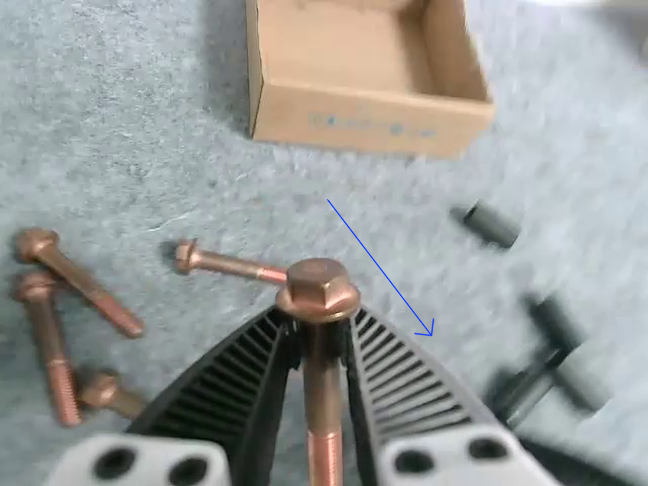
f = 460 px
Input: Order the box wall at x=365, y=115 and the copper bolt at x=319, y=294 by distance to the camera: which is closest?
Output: the copper bolt
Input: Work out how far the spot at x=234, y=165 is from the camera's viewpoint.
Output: 29.1 centimeters
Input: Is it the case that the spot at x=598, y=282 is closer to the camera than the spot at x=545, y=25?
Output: yes
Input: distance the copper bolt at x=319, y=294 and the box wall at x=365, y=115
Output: 19.5 centimeters
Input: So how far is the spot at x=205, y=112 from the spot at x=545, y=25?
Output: 38.1 centimeters
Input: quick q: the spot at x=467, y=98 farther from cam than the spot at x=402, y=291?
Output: yes
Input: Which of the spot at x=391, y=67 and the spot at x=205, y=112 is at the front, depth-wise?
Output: the spot at x=205, y=112
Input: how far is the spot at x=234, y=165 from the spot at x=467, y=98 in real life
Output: 18.7 centimeters
